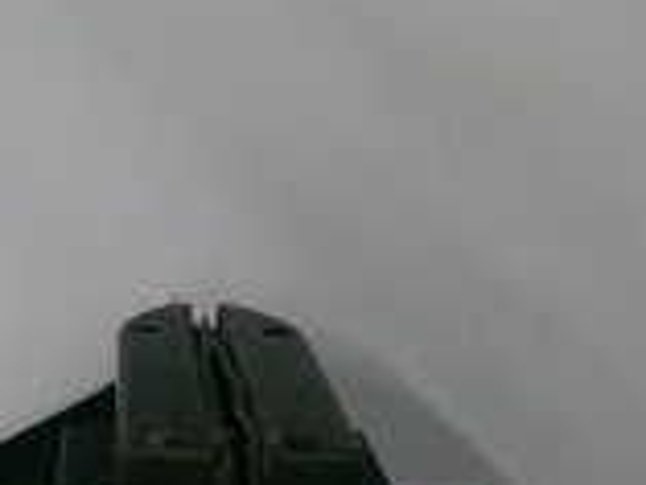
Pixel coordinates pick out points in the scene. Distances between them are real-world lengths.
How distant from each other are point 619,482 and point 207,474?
6.4 centimetres

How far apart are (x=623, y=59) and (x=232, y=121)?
5.9cm

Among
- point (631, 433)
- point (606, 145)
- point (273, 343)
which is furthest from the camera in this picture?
point (606, 145)

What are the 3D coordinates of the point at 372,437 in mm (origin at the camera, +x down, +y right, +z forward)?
(25, 6, 119)

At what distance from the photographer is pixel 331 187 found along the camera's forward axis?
5.38 inches

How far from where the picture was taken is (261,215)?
134 millimetres

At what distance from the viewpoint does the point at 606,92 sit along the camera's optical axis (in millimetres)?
147

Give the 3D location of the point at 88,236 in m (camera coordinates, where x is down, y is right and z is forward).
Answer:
(-0.001, -0.035, 0.130)

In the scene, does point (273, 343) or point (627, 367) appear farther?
point (627, 367)

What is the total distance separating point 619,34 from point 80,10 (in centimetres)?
8.5

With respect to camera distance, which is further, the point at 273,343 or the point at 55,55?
the point at 55,55

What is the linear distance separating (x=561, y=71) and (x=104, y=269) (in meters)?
0.075

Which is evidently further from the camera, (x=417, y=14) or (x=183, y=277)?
(x=417, y=14)

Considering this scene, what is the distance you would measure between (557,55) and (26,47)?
0.274 ft

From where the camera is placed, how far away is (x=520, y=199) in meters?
0.137

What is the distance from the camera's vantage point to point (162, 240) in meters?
0.131

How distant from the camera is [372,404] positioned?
121 mm

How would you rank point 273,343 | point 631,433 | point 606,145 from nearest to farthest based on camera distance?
point 273,343 → point 631,433 → point 606,145

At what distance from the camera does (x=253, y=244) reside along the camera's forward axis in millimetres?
131

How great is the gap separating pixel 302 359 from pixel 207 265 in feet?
0.133

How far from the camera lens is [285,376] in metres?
0.089

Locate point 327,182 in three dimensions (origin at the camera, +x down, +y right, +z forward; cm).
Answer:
(-0.9, 0.0, 13.7)

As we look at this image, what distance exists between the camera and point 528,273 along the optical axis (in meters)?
0.132
